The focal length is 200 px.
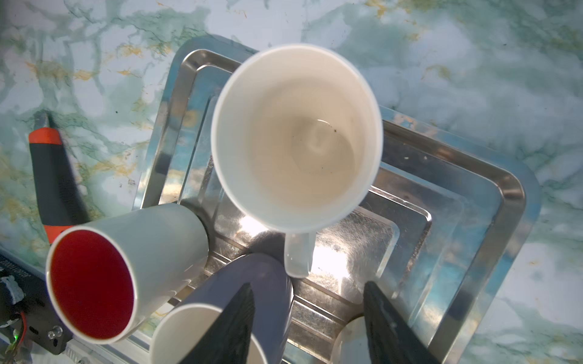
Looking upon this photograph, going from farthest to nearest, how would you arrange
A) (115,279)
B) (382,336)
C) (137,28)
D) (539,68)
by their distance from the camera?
(137,28) → (115,279) → (539,68) → (382,336)

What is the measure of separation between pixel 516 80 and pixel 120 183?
40.6 cm

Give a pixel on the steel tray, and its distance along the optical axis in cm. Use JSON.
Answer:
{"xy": [489, 202], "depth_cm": 17.8}

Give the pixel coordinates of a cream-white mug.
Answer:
[297,136]

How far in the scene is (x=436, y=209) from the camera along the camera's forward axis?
0.608ft

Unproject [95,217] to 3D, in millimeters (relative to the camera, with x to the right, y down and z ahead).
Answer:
(-249, 45, 244)

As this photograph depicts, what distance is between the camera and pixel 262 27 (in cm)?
20.2

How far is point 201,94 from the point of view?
0.21 m

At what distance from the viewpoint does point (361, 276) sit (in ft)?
0.65

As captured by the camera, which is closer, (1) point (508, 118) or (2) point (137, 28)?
(1) point (508, 118)

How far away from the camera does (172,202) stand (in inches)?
8.80

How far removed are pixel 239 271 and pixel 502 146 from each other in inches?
9.74

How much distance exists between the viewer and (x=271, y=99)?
0.12m

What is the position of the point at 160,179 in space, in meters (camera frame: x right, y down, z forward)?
(-0.156, 0.001, 0.223)

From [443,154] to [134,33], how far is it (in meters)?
0.34

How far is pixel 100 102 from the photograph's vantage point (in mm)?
236

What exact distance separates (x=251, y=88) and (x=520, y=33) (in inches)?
9.01

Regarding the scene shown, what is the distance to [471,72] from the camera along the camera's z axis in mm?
177

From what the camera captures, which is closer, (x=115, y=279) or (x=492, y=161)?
(x=492, y=161)
